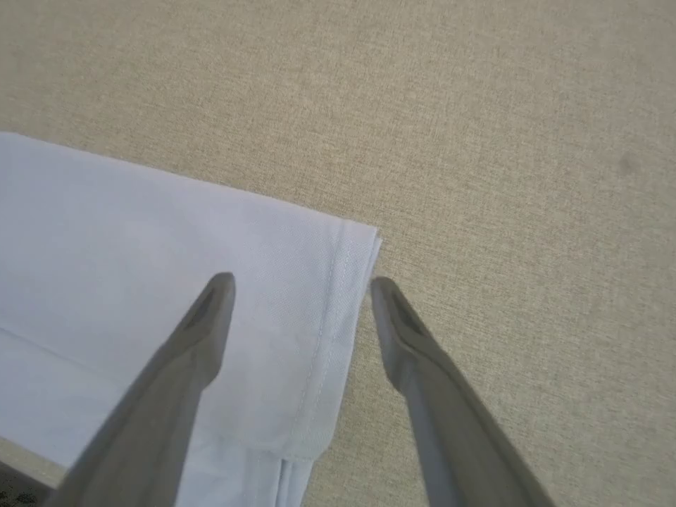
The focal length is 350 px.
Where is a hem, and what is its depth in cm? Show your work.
Position in the image: (331, 331)
Opposite edges: (302, 460), (367, 226)
Apparent size = √((367 - 302)² + (460 - 226)²) = 243 px
Physical size ≈ 12.2 cm
Distance = focal length · physical size / apparent size = 350 · 12.2 / 243 = 17.6 cm
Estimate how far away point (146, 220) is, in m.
0.198
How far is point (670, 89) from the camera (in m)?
0.212
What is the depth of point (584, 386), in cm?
16.7
